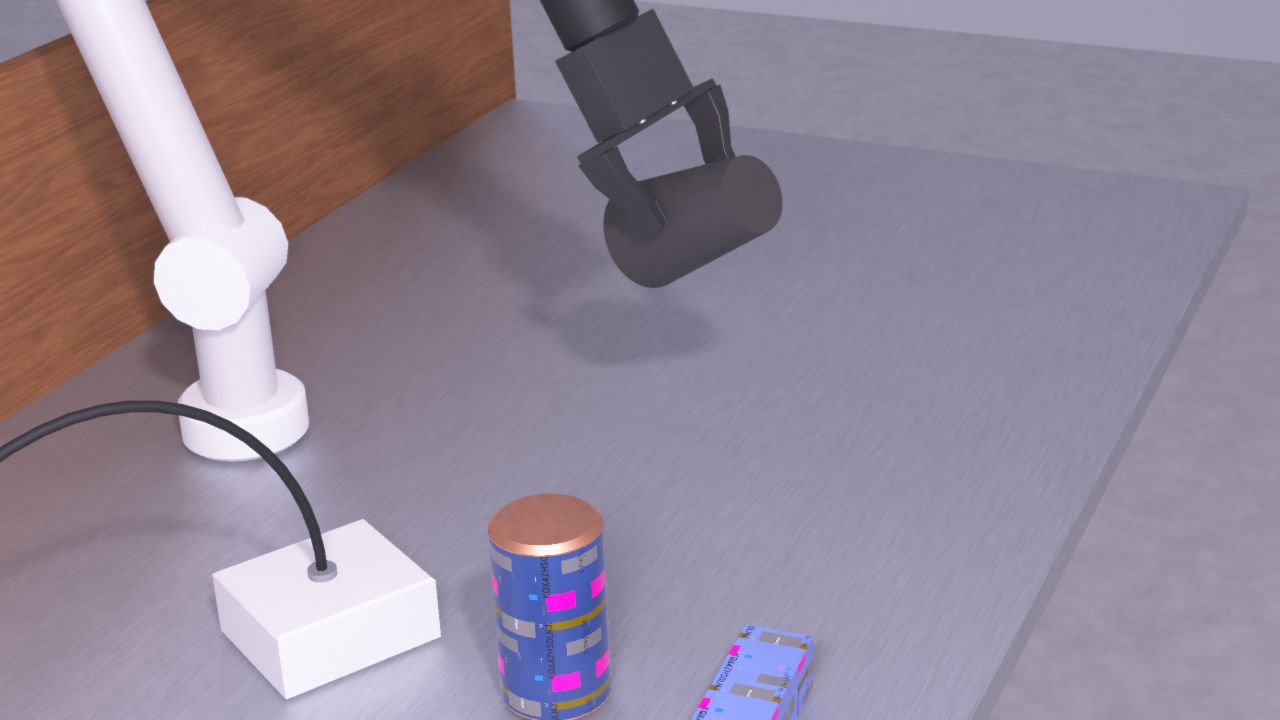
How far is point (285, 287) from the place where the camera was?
173.7 cm

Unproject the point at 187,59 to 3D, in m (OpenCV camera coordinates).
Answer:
(-0.382, -0.254, 1.659)

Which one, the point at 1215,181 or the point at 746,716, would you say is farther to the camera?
the point at 1215,181

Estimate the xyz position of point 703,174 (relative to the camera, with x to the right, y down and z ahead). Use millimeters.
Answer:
(42, -123, 1301)

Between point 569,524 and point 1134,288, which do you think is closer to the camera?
point 569,524

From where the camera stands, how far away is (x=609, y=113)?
50.96 inches

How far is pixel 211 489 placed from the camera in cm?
141.6

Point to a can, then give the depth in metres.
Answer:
(550, 606), 1.111 metres

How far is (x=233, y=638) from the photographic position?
1.232 meters

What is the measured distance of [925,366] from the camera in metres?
1.552

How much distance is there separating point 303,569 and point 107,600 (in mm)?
154

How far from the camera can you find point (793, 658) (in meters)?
1.138

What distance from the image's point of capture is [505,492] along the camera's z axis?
1397mm

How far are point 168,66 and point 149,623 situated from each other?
388mm

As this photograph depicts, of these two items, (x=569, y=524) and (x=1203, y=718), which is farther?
(x=1203, y=718)

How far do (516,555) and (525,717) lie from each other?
0.112 metres

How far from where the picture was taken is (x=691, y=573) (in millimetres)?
1292

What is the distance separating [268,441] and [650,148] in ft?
2.290
